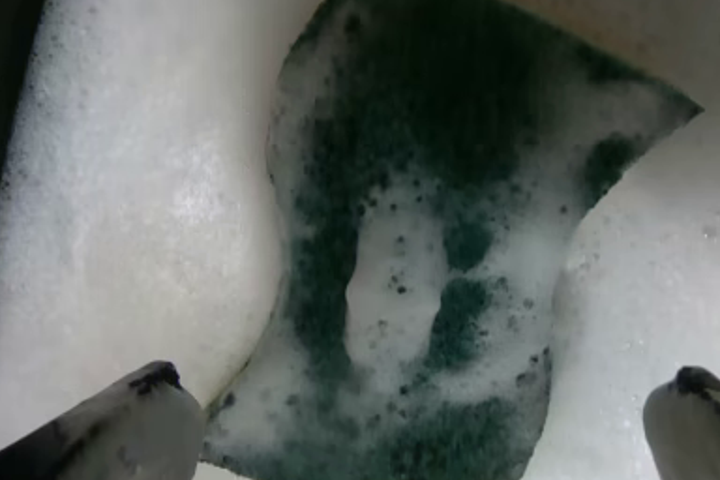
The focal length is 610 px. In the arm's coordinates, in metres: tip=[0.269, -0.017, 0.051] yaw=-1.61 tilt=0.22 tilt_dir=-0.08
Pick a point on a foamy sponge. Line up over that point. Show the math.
Foamy sponge: at (420, 276)
Where the gripper would land: (418, 328)
Error right in the picture ≈ 0.001 m
Error up in the picture ≈ 0.010 m
Picture right, in the arm's axes = (cos(yaw), sin(yaw)) = (cos(-1.61), sin(-1.61)) = (-0.039, -0.999)
Picture up, in the arm's axes = (-sin(yaw), cos(yaw)) = (0.999, -0.039)
Move = error right × picture right + error up × picture up = 0.001 × (-0.039, -0.999) + 0.010 × (0.999, -0.039) = (0.010, -0.001) m
Goal = tip + move = (0.269, -0.017) + (0.010, -0.001) = (0.279, -0.018) m
Length of the move = √(0.010² + (-0.001)²) = 0.010 m
Lined up already (within 0.02 m)? 0.010 < 0.02, so yes
